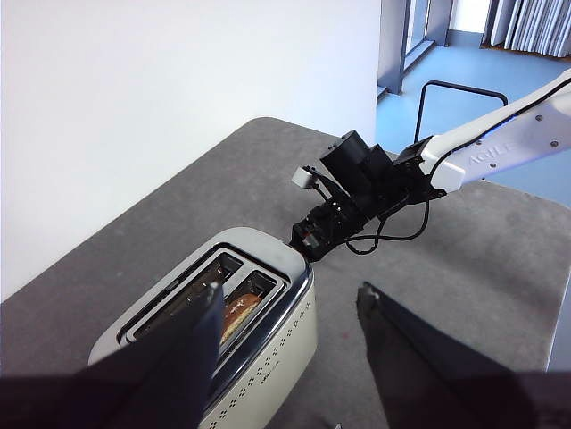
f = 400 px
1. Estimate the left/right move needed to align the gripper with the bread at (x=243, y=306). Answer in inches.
left by 2.2
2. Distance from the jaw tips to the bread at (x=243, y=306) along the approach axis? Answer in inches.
10.8
